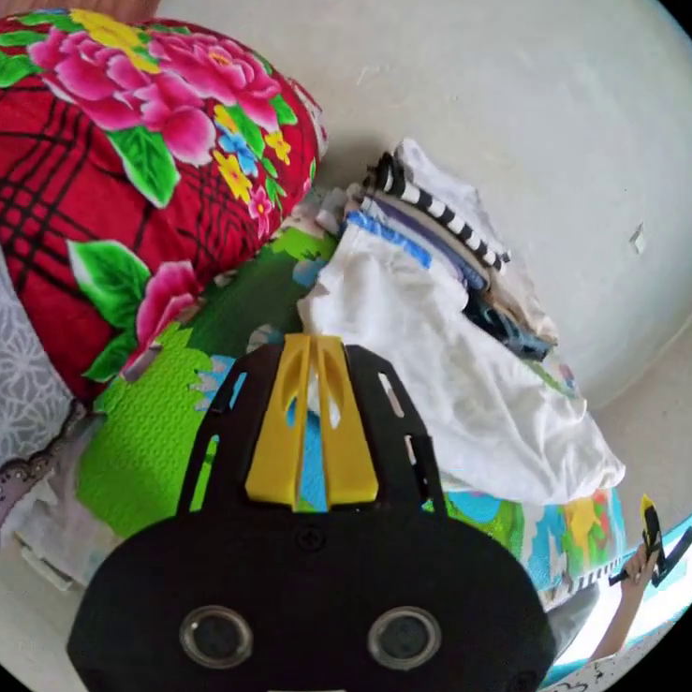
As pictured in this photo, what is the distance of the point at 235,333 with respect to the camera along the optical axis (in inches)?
10.95

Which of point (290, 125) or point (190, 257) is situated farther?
point (290, 125)

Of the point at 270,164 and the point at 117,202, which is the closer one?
the point at 117,202

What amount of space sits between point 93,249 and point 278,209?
1.121 ft

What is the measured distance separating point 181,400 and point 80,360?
0.104 meters

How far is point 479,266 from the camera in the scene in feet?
2.190

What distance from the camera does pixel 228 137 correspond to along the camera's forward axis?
278 millimetres

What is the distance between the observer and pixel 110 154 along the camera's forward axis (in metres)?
0.110

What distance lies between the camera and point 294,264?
434 mm

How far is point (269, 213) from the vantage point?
1.225 feet

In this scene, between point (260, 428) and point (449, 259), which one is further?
point (449, 259)

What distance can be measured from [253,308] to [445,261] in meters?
0.546

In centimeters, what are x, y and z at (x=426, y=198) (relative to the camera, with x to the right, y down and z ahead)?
(18.9, -32.6, 53.0)

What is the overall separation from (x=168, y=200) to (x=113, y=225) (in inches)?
2.35

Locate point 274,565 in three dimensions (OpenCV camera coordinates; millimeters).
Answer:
(-13, 44, 42)

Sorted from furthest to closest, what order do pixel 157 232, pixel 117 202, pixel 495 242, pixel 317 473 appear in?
pixel 495 242 > pixel 317 473 > pixel 157 232 > pixel 117 202

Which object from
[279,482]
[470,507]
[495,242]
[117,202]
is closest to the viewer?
[279,482]

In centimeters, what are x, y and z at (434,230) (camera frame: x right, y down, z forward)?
(22.2, -27.8, 59.6)

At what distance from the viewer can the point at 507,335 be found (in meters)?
0.700

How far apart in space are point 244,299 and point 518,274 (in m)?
0.925

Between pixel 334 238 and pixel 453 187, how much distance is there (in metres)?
0.447

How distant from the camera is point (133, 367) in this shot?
7.45 inches

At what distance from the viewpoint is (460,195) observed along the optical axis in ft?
2.332
